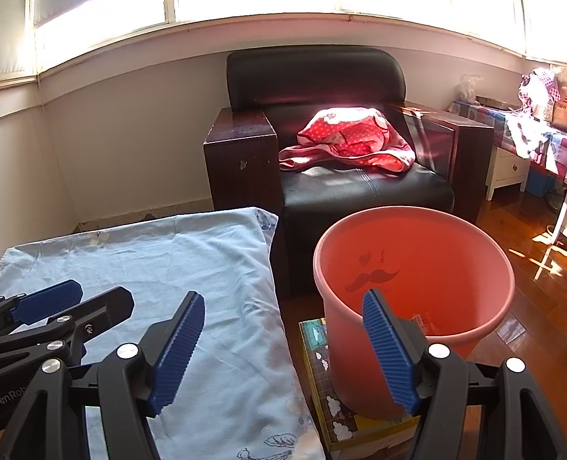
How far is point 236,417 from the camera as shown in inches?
7.25

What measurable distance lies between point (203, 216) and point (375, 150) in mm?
732

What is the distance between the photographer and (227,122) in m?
0.882

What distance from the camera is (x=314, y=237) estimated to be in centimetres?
79.3

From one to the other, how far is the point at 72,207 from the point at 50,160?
317 mm

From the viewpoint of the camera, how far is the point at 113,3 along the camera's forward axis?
88.2cm

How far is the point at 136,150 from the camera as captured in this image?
1.261 meters

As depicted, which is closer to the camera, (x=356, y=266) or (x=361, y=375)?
(x=361, y=375)

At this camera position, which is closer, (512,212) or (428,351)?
(428,351)

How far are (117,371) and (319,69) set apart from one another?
1.251 metres

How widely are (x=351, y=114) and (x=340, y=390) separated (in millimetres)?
877

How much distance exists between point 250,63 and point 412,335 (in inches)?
47.96

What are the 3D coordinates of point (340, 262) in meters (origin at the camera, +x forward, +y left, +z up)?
(0.364, -0.074, -0.042)

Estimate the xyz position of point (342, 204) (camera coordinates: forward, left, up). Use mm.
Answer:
(772, -161, 68)

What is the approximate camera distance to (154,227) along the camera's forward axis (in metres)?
0.432

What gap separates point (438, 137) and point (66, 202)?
1.782m

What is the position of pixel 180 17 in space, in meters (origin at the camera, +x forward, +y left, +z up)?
(1.018, 0.491, 1.000)

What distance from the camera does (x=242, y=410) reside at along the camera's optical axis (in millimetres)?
188

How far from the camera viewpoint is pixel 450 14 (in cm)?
115.9

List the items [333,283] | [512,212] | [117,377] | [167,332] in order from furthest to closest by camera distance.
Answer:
1. [512,212]
2. [333,283]
3. [167,332]
4. [117,377]

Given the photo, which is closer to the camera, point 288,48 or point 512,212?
point 288,48

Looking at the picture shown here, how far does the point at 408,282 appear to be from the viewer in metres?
0.403

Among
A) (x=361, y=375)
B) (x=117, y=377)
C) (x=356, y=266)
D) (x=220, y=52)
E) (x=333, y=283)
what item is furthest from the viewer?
(x=220, y=52)
